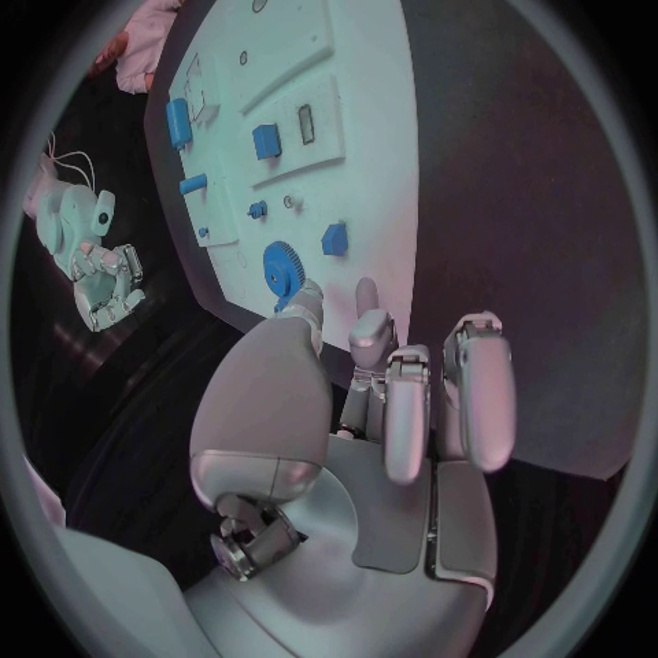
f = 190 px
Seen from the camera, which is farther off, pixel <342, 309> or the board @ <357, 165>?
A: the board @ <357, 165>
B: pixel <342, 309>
B
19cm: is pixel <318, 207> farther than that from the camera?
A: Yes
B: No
B
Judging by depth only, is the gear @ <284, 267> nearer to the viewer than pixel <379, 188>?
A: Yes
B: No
B
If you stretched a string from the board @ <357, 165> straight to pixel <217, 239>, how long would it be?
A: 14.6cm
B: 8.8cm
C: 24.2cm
C
